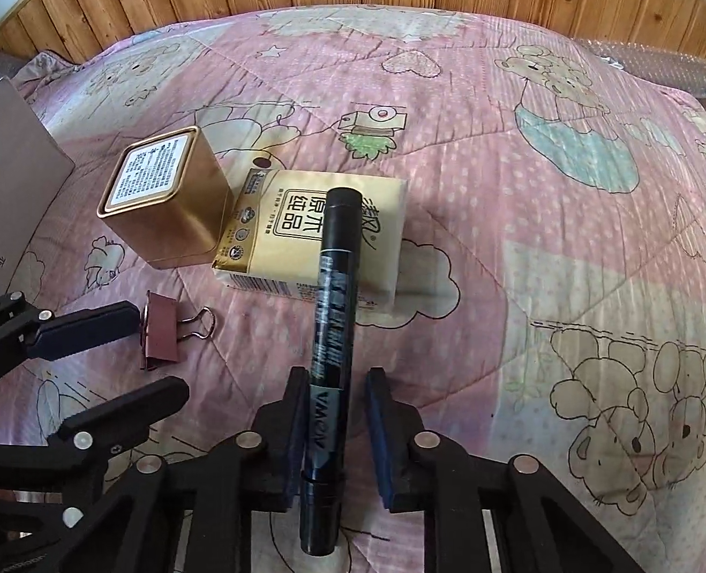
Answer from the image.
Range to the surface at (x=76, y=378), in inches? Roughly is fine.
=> 5 in.
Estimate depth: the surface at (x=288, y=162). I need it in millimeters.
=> 176 mm.
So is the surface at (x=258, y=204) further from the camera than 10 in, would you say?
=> No.
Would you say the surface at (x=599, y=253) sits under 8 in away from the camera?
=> Yes.
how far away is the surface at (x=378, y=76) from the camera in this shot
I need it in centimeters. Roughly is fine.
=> 21 cm.
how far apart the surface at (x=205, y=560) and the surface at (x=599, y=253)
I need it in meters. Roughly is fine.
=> 0.20 m.
